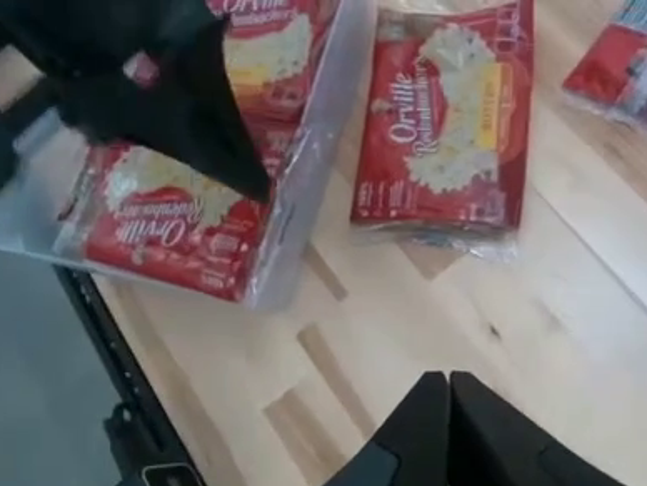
### If the end effector wanted to touch the popcorn bag at [444, 144], how should it shift along each of its own axes, in m? Digits only. Count right and down and forward as positive.
[0.023, -0.029, 0.267]

